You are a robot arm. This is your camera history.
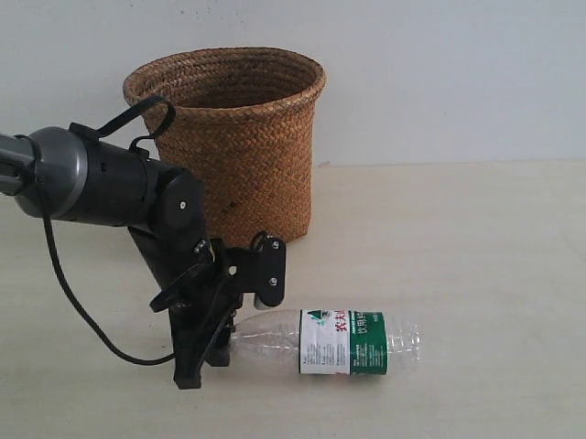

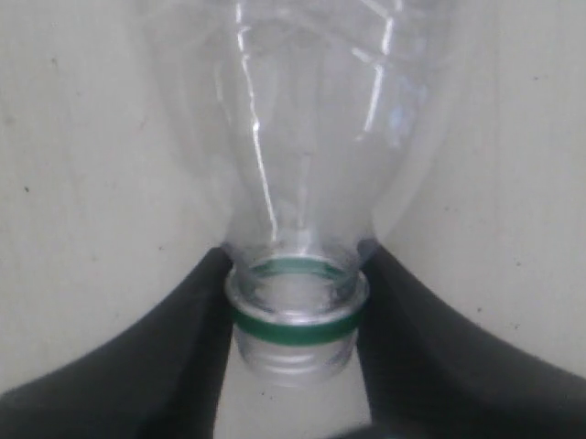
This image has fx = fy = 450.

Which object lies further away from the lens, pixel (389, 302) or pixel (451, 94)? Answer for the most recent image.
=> pixel (451, 94)
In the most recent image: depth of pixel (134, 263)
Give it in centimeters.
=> about 14.0 centimetres
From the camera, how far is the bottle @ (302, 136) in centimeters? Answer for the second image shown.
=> about 11.6 centimetres
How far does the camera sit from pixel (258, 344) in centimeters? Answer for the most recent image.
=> about 9.6 centimetres
